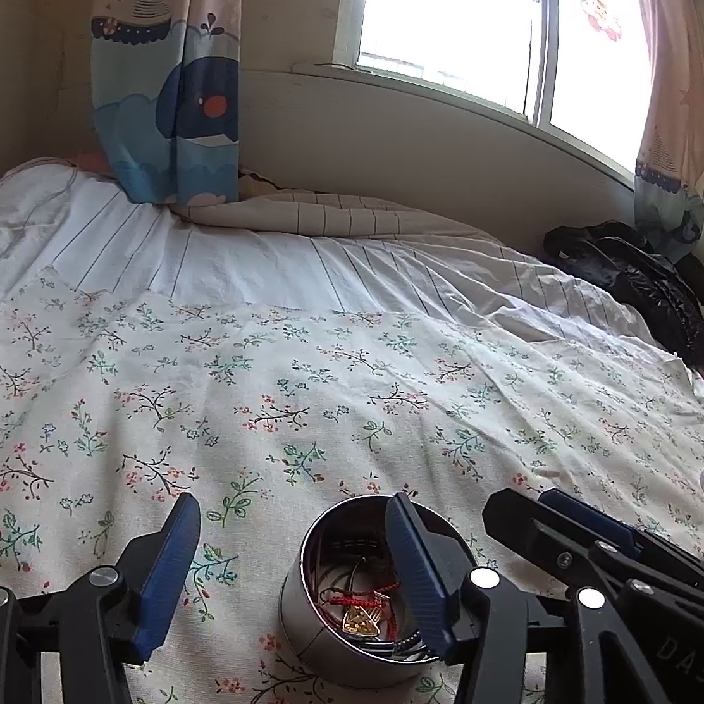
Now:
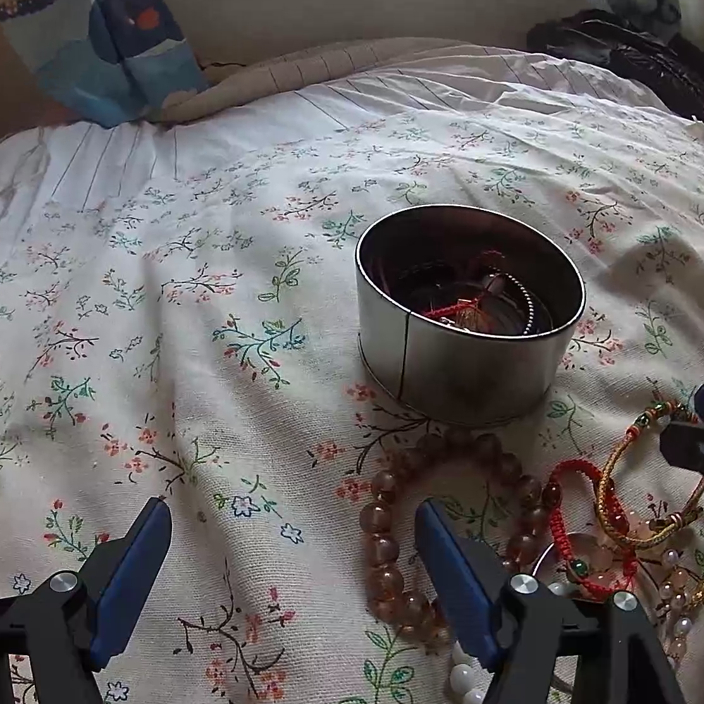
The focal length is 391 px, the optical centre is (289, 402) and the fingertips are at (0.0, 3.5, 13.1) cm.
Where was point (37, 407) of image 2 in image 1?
out of view
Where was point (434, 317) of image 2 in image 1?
[347, 604]
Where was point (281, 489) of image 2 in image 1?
[189, 701]
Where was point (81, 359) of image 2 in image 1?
[35, 501]
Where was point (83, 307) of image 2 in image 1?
[47, 438]
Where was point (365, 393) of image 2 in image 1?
[272, 643]
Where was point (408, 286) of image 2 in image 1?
[338, 554]
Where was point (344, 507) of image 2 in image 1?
out of view
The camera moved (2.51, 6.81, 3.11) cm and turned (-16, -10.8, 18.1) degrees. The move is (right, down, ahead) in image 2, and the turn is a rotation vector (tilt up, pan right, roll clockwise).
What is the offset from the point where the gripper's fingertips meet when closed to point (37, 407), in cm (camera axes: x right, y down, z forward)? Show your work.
Match in image 1: out of view, so can't triangulate
Estimated depth ≈ 18.9 cm
Right of the camera ≈ -14.4 cm
Down from the camera ≈ 0.3 cm
Offset = (right, down, depth) − fingertips = (-14.4, 0.3, 18.9) − (0.0, 3.5, 13.1) = (-14.4, -3.2, 5.8) cm
If I closed now, would that point be between the fingertips? no
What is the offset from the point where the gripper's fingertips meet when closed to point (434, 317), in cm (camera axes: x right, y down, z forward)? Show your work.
Match in image 1: (347, 604)
Lens distortion: too large to triangulate
Estimated depth ≈ 15.3 cm
Right of the camera ≈ 6.1 cm
Down from the camera ≈ -3.6 cm
Offset = (right, down, depth) − fingertips = (6.1, -3.6, 15.3) − (0.0, 3.5, 13.1) = (6.1, -7.1, 2.2) cm
If I closed now, would that point be between the fingertips? no
